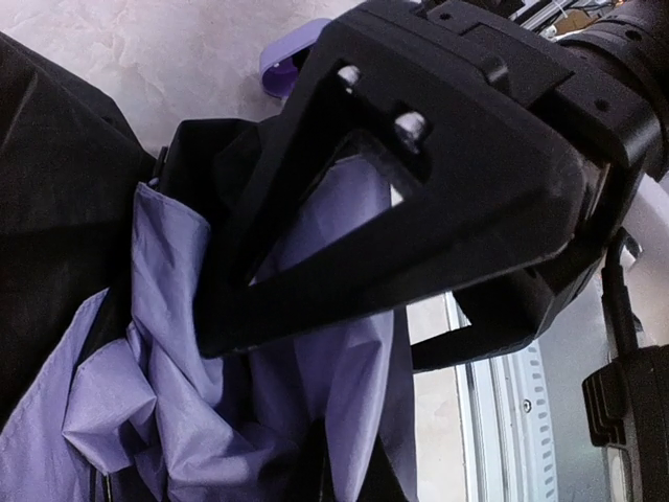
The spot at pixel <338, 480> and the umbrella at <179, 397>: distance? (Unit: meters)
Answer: roughly 0.047 meters
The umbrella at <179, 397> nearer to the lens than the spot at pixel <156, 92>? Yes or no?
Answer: yes
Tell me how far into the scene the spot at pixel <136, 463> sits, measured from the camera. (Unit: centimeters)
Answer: roughly 8.6 centimeters
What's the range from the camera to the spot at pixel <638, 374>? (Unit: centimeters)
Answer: roughly 6.7 centimeters
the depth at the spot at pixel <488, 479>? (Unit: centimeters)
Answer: roughly 17.6 centimeters
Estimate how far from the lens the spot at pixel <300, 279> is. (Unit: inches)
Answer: roughly 2.7 inches
